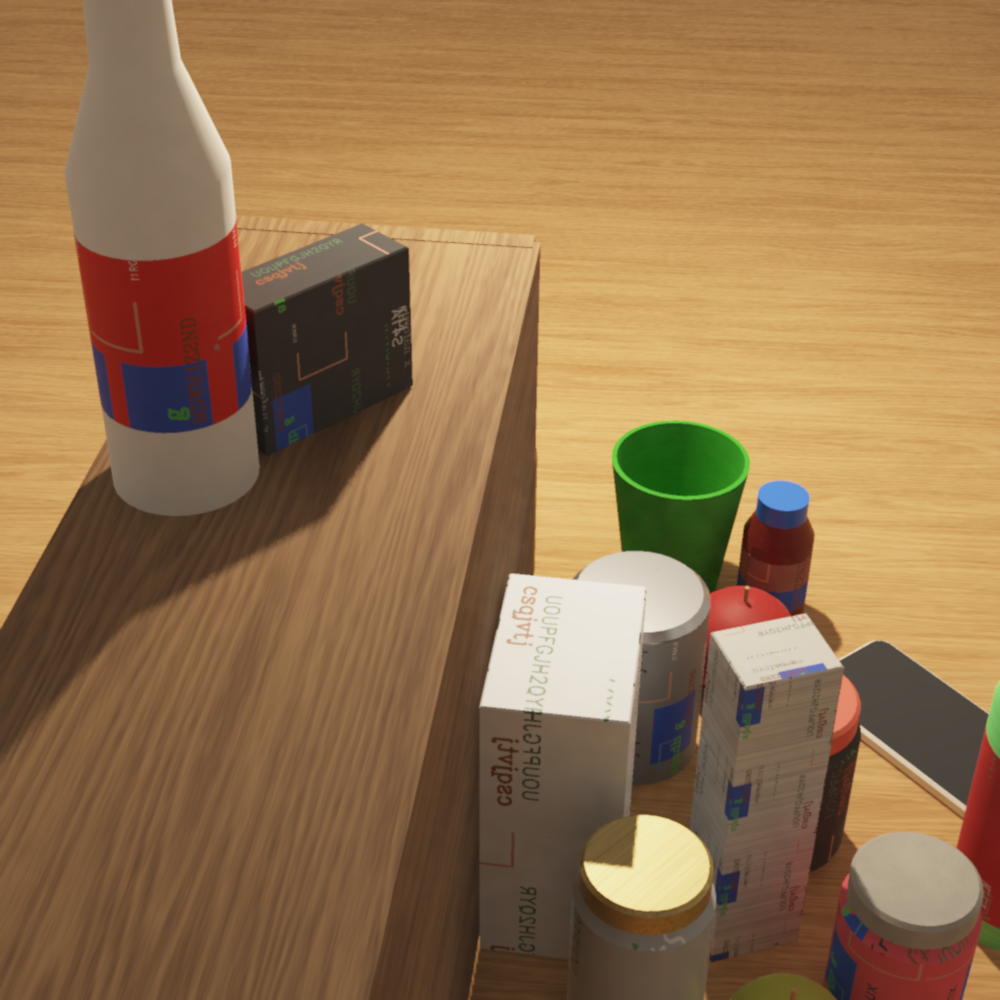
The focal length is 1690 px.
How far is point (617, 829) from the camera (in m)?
0.731
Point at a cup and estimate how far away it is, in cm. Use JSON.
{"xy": [679, 472], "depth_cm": 105.0}
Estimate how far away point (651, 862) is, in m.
0.716
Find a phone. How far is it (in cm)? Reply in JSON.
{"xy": [917, 721], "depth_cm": 94.7}
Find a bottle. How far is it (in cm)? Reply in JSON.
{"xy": [778, 545], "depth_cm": 98.3}
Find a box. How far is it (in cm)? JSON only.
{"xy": [327, 333], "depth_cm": 70.4}
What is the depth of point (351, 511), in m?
0.682
